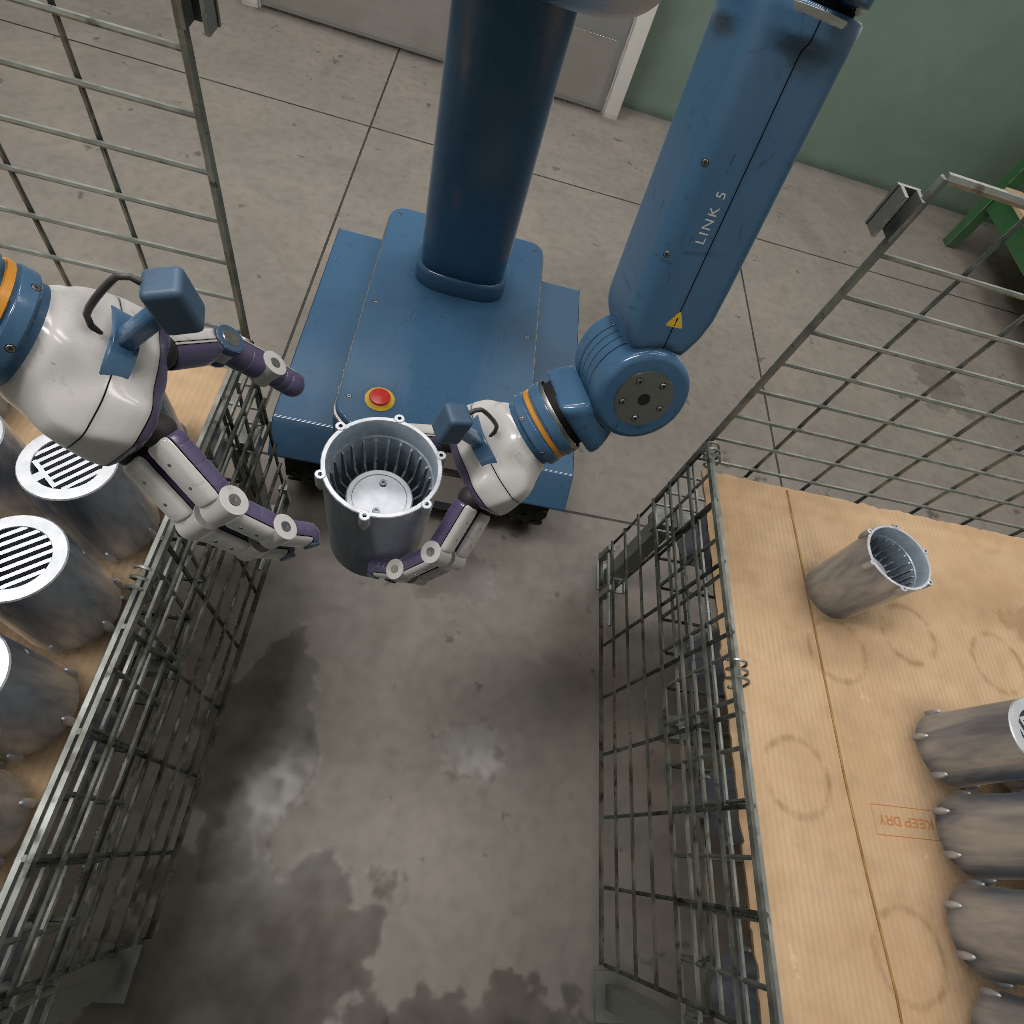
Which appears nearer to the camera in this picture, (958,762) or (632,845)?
(958,762)

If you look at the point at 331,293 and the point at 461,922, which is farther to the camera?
the point at 331,293

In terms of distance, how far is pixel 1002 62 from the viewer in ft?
6.508

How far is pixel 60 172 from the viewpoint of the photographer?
4.499 feet

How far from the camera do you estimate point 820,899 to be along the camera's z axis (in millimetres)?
606

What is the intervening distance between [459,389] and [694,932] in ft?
2.659

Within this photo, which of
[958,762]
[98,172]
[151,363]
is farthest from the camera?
[98,172]

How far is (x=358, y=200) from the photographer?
1.575 meters

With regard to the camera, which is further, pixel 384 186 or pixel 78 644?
pixel 384 186

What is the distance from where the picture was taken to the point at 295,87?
175.4 cm

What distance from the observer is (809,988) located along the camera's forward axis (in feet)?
1.852

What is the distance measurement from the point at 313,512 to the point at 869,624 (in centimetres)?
93.1

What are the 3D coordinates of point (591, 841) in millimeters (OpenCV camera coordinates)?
(129, 536, 950)

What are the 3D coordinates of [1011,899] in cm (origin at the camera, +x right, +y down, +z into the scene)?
(49.9, 38.7, 58.4)

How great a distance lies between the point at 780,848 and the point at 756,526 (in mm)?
400

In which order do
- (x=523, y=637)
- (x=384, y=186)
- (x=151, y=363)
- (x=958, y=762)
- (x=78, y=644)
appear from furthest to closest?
(x=384, y=186), (x=523, y=637), (x=958, y=762), (x=78, y=644), (x=151, y=363)

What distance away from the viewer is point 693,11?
192.9cm

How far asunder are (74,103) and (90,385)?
182.5 centimetres

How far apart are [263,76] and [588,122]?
1065 millimetres

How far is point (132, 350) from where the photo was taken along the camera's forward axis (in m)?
0.281

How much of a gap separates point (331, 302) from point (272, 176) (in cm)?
71.3

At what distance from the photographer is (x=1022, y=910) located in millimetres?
567

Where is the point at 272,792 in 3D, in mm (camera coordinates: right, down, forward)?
(-360, 422, 879)
